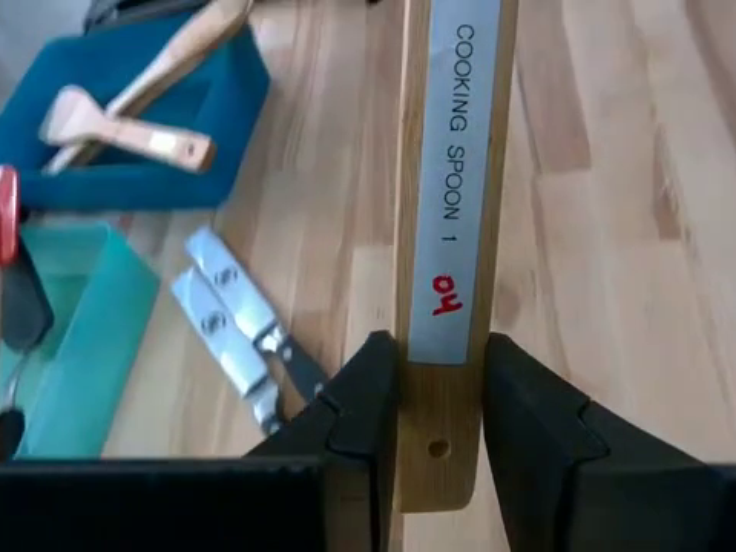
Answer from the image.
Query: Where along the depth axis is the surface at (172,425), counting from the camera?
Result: ~0.357 m
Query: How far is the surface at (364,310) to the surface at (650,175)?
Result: ~0.215 m
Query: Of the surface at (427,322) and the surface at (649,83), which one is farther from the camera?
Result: The surface at (649,83)
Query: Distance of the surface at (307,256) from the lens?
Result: ~0.387 m
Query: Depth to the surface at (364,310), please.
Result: ~0.349 m
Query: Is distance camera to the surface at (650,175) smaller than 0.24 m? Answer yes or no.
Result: No
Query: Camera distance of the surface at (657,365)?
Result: ~0.271 m
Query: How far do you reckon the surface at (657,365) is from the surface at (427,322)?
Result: ~0.235 m
